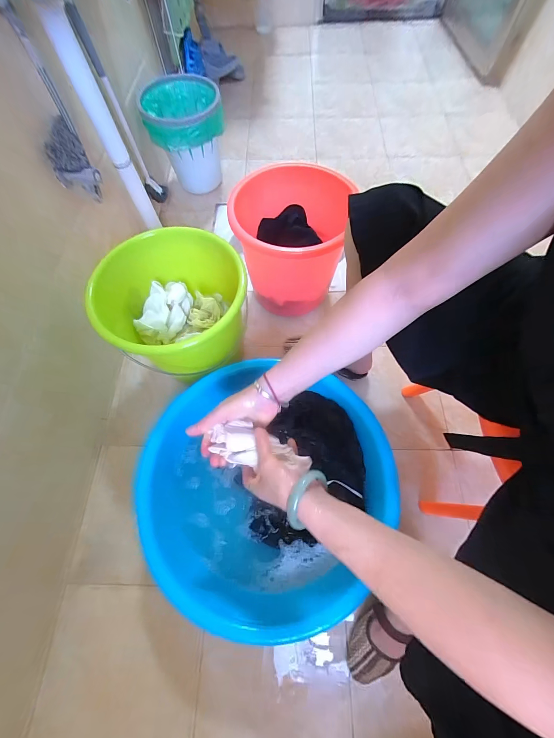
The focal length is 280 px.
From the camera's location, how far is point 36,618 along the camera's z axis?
577 millimetres

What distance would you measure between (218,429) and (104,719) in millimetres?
630

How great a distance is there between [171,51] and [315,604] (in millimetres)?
1714

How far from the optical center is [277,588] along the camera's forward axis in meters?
0.54

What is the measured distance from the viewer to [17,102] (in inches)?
18.79

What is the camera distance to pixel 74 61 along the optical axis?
555mm

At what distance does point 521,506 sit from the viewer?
0.36 meters

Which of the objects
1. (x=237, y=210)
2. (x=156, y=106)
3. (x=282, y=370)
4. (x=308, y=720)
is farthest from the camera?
(x=156, y=106)

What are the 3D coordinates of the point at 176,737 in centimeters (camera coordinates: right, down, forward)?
(-18.5, 67.9, 50.9)

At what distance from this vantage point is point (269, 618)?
1.530ft

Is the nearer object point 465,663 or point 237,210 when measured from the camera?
point 465,663

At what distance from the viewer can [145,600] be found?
603mm

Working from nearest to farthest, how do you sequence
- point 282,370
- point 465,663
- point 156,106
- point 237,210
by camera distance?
point 465,663 < point 282,370 < point 237,210 < point 156,106

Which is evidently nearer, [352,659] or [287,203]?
[352,659]

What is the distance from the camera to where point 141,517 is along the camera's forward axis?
54.5cm

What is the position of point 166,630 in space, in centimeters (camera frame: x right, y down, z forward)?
(-23.3, 54.9, 58.1)

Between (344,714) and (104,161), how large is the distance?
1.33 meters

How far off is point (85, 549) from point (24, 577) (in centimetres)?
10.9

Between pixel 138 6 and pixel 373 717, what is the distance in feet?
6.41

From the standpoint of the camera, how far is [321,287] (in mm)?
738

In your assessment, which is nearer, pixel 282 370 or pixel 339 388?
pixel 282 370

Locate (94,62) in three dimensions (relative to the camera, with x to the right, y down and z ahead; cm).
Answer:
(-46.3, -78.0, 70.3)

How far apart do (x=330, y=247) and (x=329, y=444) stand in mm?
426
